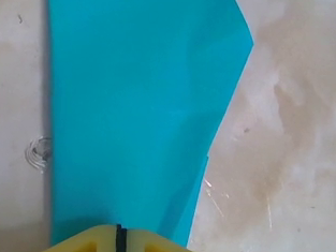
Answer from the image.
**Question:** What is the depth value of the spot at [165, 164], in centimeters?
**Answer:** Approximately 10.0 cm

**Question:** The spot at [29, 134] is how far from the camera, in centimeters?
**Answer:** Approximately 8.6 cm

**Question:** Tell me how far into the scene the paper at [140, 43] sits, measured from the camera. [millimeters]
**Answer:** Approximately 98 mm

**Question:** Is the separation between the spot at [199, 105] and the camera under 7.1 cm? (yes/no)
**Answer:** No

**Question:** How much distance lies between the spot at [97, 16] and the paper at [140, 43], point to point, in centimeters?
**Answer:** Approximately 1.2 cm

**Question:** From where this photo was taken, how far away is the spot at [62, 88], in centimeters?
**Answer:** Approximately 8.8 cm

